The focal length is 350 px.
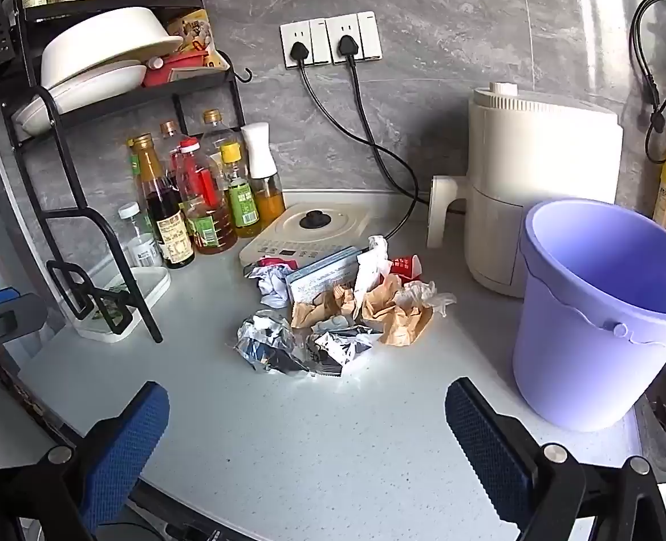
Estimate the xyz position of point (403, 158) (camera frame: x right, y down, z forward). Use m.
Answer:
(0.130, -0.203, 0.607)

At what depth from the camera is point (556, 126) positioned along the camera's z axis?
294mm

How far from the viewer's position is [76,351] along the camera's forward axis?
0.43m

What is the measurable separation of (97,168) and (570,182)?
71.7 cm

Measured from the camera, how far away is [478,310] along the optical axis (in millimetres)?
420

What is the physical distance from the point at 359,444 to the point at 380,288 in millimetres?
186

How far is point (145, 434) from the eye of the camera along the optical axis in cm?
8.3

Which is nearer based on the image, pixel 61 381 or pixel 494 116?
pixel 494 116

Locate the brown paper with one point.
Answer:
(395, 317)

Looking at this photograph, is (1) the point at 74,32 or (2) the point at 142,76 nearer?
(1) the point at 74,32

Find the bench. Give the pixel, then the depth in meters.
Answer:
(305, 460), 0.279 meters

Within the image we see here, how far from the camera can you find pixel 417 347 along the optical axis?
1.258 feet

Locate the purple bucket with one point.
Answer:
(608, 312)

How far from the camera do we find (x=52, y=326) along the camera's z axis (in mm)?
540

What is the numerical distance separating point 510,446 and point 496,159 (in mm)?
358

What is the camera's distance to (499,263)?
408mm

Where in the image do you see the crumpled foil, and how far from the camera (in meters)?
[268,349], 0.371 meters

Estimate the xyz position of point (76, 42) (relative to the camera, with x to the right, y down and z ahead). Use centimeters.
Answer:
(-29.2, -27.5, 26.2)

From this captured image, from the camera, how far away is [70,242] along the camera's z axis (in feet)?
1.55

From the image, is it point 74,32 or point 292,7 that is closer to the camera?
point 74,32

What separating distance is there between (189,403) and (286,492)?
0.16m
